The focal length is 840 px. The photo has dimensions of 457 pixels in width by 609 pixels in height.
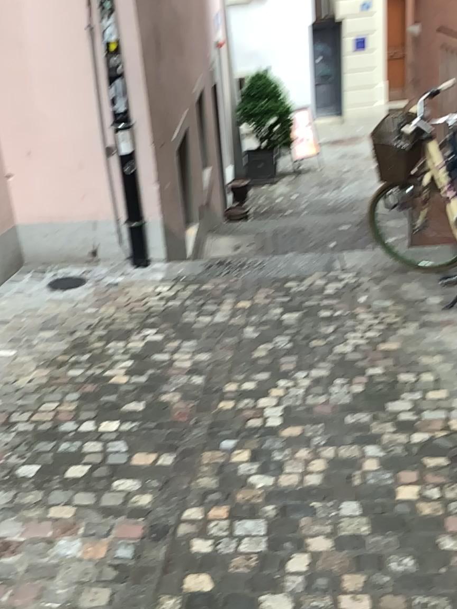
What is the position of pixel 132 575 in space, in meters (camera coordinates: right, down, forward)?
(-0.30, 0.85, 2.64)

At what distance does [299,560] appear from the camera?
2.65 metres

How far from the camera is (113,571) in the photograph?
2664 millimetres

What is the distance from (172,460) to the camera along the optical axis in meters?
3.34

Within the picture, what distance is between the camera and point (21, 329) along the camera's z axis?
492 centimetres

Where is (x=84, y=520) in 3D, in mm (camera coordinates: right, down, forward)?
(-507, 762, 2960)

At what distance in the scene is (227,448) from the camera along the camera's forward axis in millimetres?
3402

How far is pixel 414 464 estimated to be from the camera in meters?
3.14

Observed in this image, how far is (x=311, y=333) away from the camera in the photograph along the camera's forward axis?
4.61m

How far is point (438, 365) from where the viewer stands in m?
4.02

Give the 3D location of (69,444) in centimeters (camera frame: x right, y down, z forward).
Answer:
(-67, 59, 351)

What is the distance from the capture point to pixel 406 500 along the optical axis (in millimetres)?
2915
